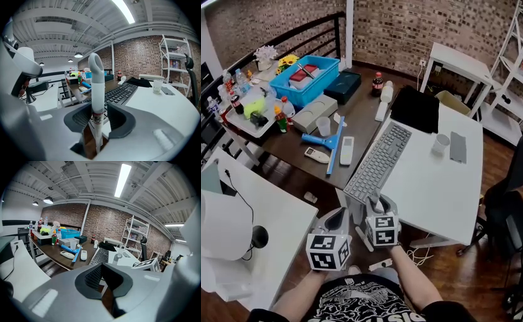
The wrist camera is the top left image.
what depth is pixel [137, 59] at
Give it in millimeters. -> 1555 mm.
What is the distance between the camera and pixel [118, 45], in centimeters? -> 202.0 cm.
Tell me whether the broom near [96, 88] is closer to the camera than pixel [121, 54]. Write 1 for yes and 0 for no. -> 1
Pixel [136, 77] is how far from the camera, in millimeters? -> 1715 mm.
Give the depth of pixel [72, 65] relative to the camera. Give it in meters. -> 4.392 m.
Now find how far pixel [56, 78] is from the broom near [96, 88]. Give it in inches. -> 230.6 in.
